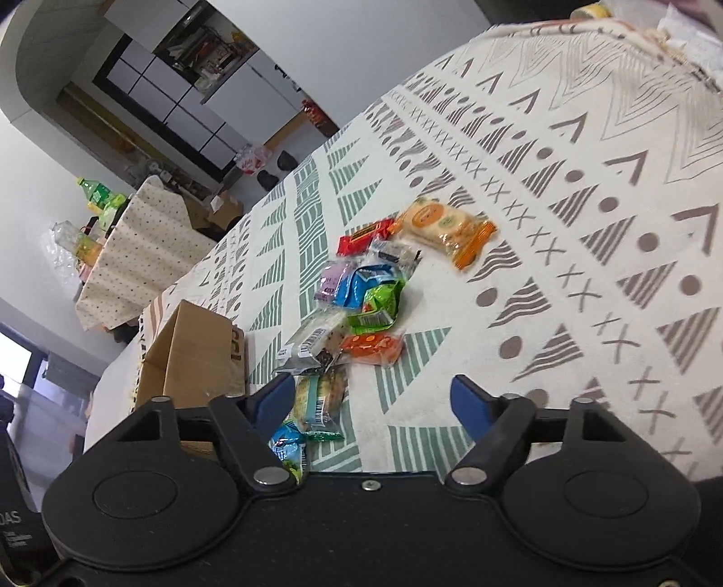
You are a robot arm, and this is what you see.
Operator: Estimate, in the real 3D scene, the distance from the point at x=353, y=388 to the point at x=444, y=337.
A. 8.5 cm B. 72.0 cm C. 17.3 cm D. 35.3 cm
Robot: A. 8.5 cm
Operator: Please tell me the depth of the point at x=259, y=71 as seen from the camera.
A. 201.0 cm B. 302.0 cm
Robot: A. 201.0 cm
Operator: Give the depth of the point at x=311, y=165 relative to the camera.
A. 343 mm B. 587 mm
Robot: B. 587 mm
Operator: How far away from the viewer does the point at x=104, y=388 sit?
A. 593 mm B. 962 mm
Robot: B. 962 mm
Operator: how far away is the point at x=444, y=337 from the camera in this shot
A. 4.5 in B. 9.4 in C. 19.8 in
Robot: B. 9.4 in
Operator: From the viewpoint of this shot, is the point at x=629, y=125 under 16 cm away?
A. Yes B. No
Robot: B. No
